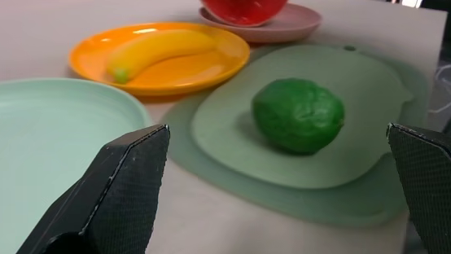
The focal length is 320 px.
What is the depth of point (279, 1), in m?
0.49
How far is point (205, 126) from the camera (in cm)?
26.4
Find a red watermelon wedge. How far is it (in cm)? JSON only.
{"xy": [243, 0], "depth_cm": 48.8}
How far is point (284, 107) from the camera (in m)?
0.22
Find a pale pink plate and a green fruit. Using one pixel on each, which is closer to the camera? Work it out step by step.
Pale pink plate: pixel (288, 30), depth: about 42.1 cm
Green fruit: pixel (297, 114), depth: about 21.8 cm
Compare the depths: 21.8 < 42.1
Closer: green fruit
